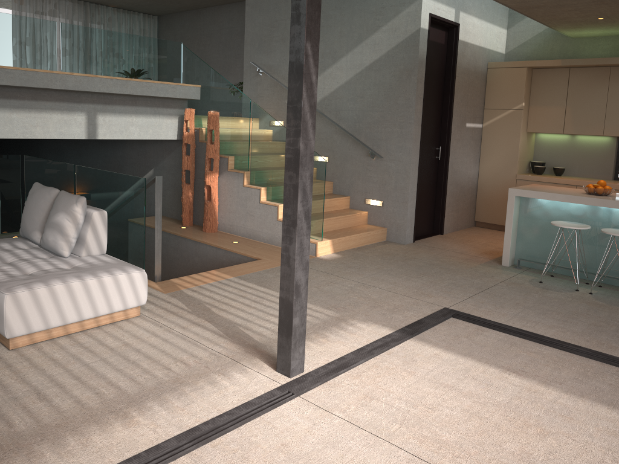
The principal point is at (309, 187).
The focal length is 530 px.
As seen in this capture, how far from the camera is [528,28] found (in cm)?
836

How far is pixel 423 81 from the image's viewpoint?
22.5 ft

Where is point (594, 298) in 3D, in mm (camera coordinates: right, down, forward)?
(2711, 1056, 5081)

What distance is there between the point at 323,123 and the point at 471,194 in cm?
260

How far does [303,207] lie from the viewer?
3.13 m

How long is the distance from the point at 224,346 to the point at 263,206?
3178mm

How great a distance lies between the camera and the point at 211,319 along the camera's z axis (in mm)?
4107

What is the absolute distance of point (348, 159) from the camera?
7.54 m

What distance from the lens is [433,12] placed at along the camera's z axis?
6.85 m

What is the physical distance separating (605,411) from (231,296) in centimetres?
288

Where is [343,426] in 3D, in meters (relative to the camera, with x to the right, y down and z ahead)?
(0.17, 1.24, 2.77)

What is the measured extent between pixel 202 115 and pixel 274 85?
4.68ft

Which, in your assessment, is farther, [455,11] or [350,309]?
[455,11]

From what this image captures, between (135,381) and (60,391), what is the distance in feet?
1.30

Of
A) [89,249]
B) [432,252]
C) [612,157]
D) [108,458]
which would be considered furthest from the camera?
[612,157]

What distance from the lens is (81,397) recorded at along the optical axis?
2.90m

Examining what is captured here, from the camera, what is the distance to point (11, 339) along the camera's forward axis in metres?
3.40

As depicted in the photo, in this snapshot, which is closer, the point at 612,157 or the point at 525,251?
the point at 525,251

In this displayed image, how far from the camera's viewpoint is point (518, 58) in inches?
334

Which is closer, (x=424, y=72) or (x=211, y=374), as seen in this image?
(x=211, y=374)

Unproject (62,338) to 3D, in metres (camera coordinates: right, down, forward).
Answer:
(-1.68, 1.03, 3.63)

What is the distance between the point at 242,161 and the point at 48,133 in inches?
91.7

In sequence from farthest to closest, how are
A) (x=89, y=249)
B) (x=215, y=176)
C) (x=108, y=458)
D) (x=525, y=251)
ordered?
(x=215, y=176)
(x=525, y=251)
(x=89, y=249)
(x=108, y=458)
